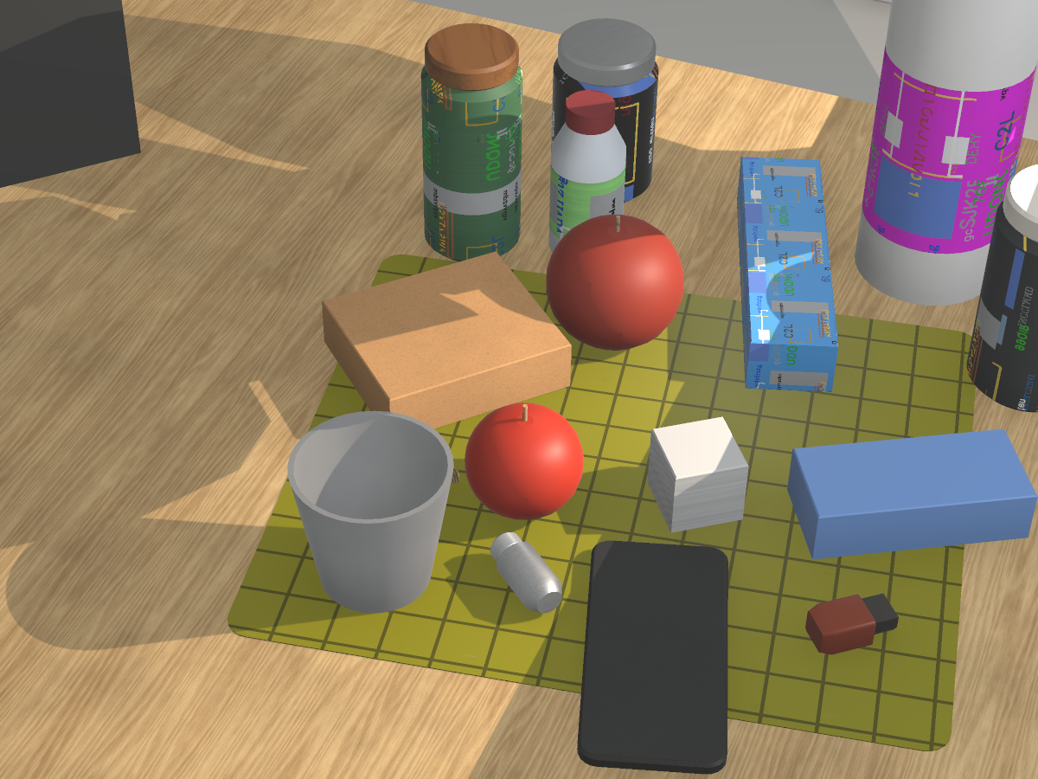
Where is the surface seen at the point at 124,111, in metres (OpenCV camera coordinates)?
(-0.216, -0.152, 1.144)

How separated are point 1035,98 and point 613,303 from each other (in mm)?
1657

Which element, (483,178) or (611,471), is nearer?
(611,471)

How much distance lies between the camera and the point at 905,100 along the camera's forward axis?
1.215 meters

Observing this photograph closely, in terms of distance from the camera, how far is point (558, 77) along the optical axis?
132.3 centimetres

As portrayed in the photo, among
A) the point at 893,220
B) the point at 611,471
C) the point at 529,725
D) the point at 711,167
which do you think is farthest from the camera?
the point at 711,167

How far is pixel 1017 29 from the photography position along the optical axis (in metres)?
1.171

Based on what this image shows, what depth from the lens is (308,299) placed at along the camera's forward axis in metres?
1.290

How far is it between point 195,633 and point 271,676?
51mm

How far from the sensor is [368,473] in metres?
1.109

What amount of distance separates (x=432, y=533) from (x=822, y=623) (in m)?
0.204

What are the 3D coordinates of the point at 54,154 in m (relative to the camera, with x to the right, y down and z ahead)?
(-0.253, -0.128, 1.140)

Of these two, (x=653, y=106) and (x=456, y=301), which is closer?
(x=456, y=301)

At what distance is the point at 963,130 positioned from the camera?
120.9 cm

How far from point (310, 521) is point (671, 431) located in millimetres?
212

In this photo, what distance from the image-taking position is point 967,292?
4.238 feet

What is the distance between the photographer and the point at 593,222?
1230 mm
